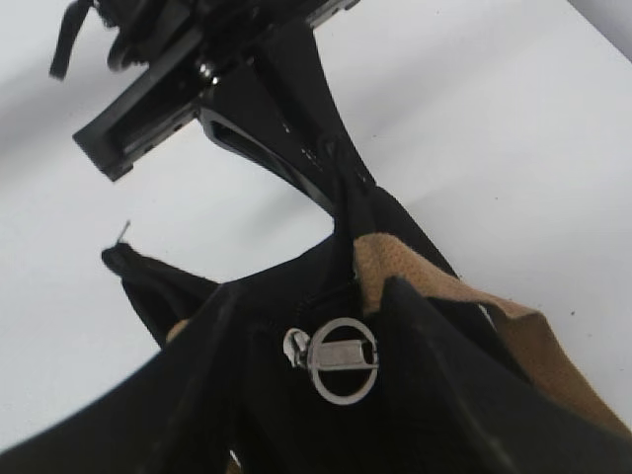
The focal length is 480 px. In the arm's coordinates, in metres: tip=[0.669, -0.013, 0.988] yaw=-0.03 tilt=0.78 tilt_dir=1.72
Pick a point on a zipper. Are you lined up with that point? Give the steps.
Zipper: at (336, 356)
Where the gripper would land if lowered vertically: (326, 331)
Gap right in the picture: about 0.003 m
Gap up in the picture: about -0.007 m
Picture right, in the arm's axes = (cos(yaw), sin(yaw)) = (cos(-0.03), sin(-0.03)) = (1.000, -0.030)
Picture up, in the arm's axes = (-sin(yaw), cos(yaw)) = (0.030, 1.000)
Move = gap right * picture right + gap up * picture up = 0.003 * (1.000, -0.030) + (-0.007) * (0.030, 1.000) = (0.003, -0.007) m
Goal = tip + move = (0.669, -0.013) + (0.003, -0.007) = (0.672, -0.020) m
Length of the move = sqrt(0.003^2 + (-0.007)^2) = 0.008 m
Lined up (within 0.02 m)? 0.008 < 0.02, so yes
